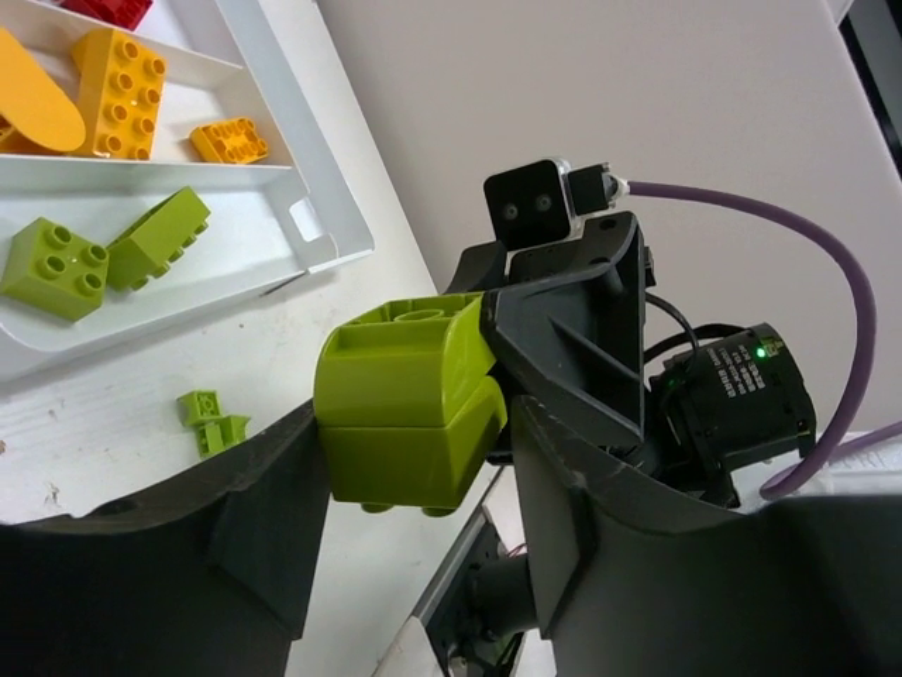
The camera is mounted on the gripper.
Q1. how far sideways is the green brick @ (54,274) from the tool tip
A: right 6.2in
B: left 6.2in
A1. B: left 6.2in

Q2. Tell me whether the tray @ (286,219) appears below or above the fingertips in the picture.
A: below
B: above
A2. B: above

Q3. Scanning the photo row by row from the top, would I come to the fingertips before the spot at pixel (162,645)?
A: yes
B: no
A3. A: yes

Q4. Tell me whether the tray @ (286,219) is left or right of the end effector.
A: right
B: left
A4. B: left

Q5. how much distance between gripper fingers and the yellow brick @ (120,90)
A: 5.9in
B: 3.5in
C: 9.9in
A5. C: 9.9in

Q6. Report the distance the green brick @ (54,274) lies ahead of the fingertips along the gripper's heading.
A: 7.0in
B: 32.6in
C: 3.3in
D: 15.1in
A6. C: 3.3in

